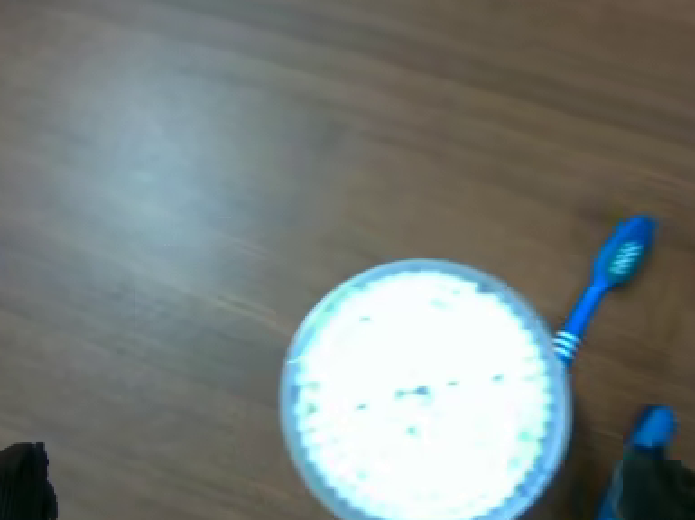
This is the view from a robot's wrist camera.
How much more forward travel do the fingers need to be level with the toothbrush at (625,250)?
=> 14.1 cm.
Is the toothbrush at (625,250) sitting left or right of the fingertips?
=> Right.
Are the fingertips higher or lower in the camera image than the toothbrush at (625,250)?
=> Lower.
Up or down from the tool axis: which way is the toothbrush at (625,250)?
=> Down.
